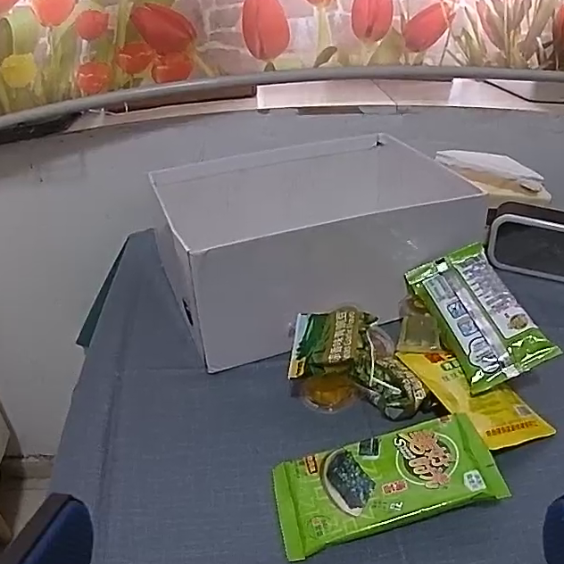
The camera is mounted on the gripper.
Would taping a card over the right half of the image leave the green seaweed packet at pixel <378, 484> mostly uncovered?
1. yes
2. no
2
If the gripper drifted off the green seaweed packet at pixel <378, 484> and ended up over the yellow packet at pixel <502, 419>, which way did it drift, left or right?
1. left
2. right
2
